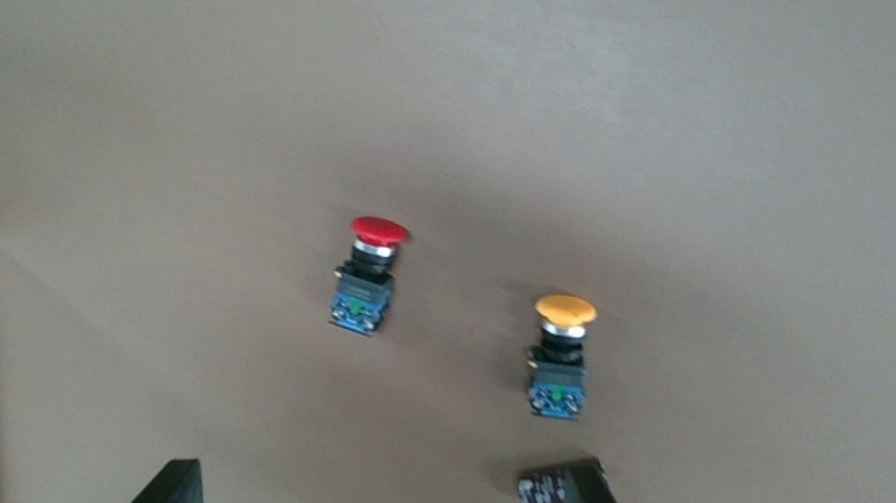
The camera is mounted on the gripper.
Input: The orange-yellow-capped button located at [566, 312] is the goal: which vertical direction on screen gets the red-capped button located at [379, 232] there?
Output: down
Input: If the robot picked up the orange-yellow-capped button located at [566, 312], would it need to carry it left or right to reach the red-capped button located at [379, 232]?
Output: left
